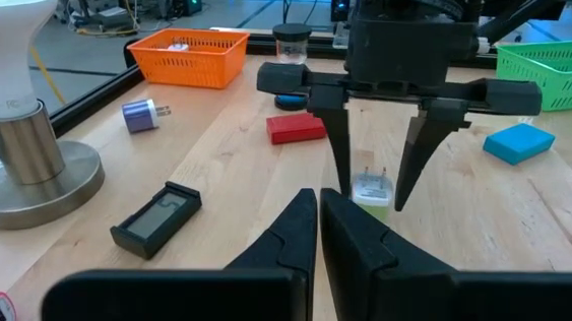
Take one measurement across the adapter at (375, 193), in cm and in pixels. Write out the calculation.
Actual size ≈ 2.9 cm
Opposite edges: (351, 191), (392, 195)
Size in the image = sqrt((392 - 351)^2 + (195 - 191)^2) = 41 px
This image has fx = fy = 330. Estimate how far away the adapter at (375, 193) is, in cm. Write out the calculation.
Distance = focal length * actual size / size in the image = 330 * 2.9 / 41 = 23.3 cm
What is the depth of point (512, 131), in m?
0.344
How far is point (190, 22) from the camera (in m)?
3.530
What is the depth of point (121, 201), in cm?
28.1
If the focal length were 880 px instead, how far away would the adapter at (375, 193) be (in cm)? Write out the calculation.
Distance = focal length * actual size / size in the image = 880 * 2.9 / 41 = 62.2 cm
